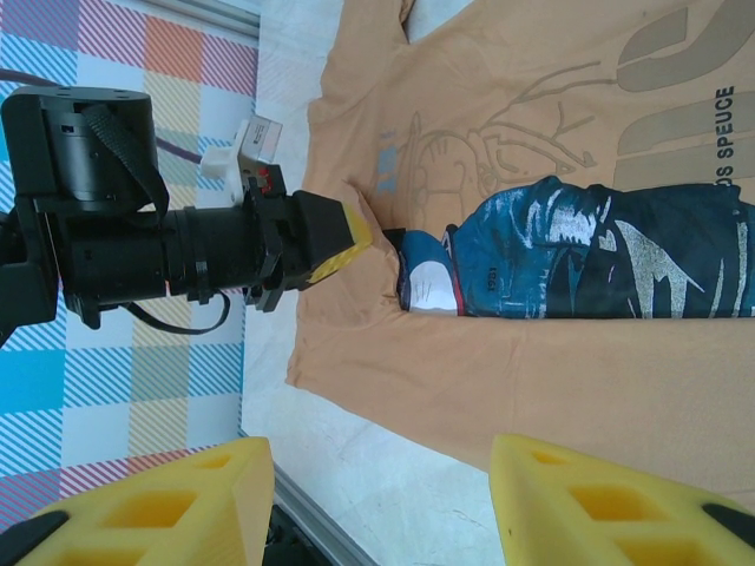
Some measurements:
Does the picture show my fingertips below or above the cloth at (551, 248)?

below

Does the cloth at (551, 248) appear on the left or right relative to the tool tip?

right

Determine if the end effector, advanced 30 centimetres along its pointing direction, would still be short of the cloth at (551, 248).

no

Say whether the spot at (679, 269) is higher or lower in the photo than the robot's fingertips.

higher

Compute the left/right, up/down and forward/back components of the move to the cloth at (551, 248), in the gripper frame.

right by 10.3 centimetres, down by 2.9 centimetres, forward by 18.7 centimetres

